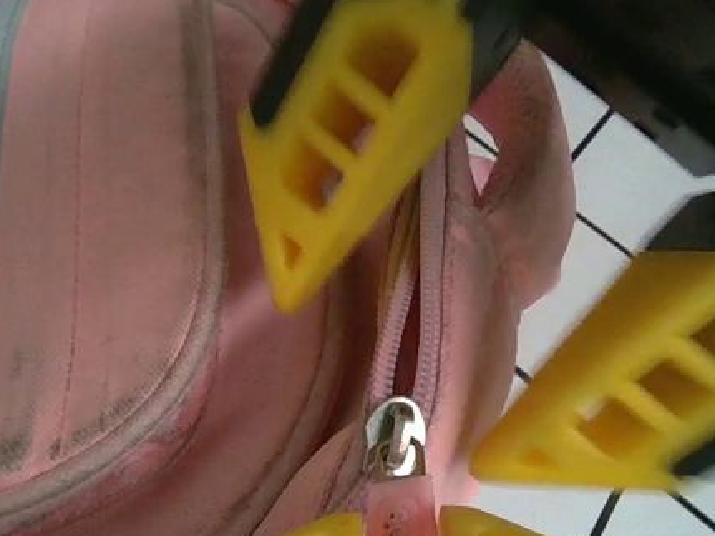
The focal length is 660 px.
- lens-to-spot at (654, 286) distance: 10.8cm
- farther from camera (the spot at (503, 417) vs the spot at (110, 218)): the spot at (110, 218)
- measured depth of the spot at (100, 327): 15.4cm
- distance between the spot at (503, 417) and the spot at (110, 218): 11.0cm
